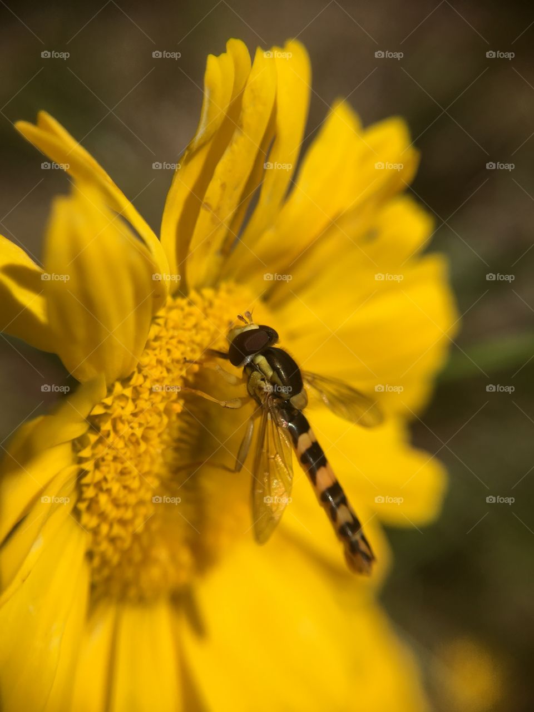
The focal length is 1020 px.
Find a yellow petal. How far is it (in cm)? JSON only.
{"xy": [203, 150], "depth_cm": 3.3}
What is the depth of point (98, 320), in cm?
3.0
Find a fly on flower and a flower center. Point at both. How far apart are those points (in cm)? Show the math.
Fly on flower: at (295, 436), depth ≈ 3.7 cm
Flower center: at (164, 458), depth ≈ 3.6 cm
Offset in the image plane ≈ 0.5 cm
Depth offset = 3.7 − 3.6 = 0.1 cm
Distance = √(offset in the image plane² + depth offset²) = √(0.5² + 0.1²) = 0.5 cm
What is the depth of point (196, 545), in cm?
3.8
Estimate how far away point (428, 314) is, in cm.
4.3
